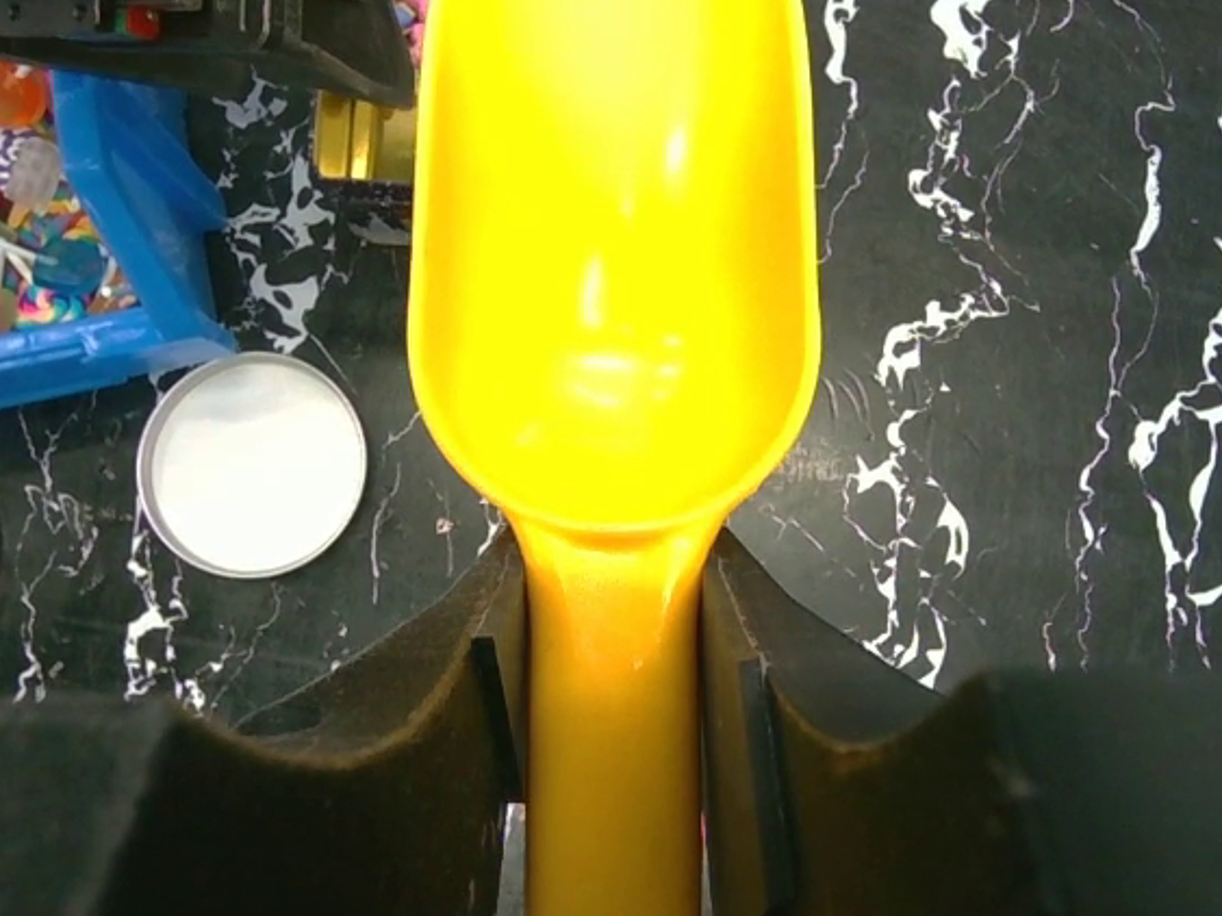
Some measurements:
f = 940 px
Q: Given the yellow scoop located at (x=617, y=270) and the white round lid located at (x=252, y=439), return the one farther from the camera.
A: That would be the white round lid.
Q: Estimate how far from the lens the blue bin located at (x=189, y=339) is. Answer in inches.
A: It's roughly 12.4 inches from the lens.
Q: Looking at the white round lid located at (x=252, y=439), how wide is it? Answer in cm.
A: 8.6 centimeters
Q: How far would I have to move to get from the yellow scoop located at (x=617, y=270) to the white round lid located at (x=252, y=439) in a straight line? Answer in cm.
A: Around 25.5 centimeters, point to point.
